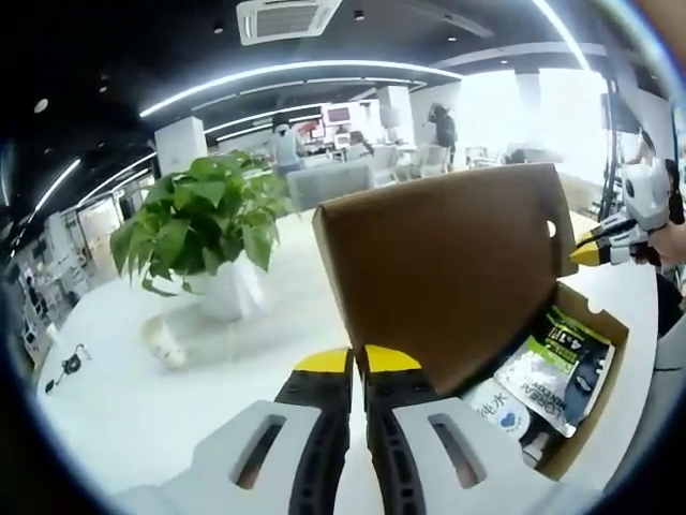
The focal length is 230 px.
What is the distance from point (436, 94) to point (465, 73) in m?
1.098

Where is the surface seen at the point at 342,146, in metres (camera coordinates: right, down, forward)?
(-0.155, -1.640, 3.363)

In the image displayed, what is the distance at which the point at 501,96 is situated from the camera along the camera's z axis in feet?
10.875

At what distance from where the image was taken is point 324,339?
1.105 feet

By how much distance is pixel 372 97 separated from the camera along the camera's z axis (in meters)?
5.426

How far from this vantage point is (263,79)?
3.601 m

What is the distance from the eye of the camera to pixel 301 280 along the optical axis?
494mm

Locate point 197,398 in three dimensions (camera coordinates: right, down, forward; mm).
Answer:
(-238, 229, 231)

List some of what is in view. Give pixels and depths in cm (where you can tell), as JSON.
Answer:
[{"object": "small cup", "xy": [163, 344]}, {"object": "potted plant", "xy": [204, 224], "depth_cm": 28.4}, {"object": "brown shoe box", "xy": [600, 322]}, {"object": "white table", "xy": [139, 407]}]

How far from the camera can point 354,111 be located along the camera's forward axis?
10.267 feet

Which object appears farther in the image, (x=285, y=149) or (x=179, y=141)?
(x=179, y=141)

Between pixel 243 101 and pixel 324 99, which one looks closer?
pixel 243 101

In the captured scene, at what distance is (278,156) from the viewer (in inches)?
96.25

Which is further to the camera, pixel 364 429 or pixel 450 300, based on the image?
pixel 364 429

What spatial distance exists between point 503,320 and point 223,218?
0.376 metres

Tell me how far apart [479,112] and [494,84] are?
2.820 ft

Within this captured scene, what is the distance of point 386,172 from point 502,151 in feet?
9.113

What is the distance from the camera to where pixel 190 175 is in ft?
0.813
